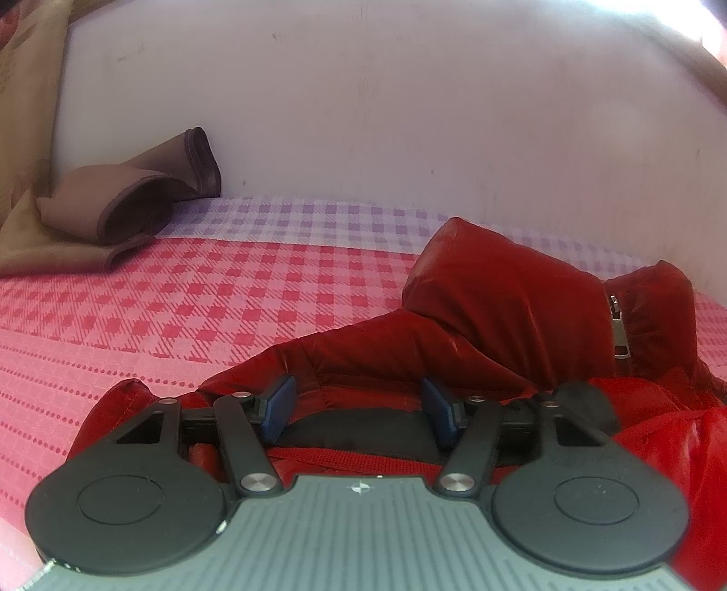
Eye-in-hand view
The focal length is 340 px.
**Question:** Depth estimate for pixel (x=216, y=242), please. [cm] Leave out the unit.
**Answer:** 29.3

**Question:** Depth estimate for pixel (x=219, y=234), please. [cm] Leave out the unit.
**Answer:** 30.7

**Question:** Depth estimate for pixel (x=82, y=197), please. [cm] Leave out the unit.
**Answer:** 24.9

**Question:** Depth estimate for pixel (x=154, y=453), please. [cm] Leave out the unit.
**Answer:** 6.2

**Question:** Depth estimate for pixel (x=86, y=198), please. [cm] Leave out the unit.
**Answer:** 24.6

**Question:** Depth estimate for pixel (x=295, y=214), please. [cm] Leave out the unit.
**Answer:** 35.4

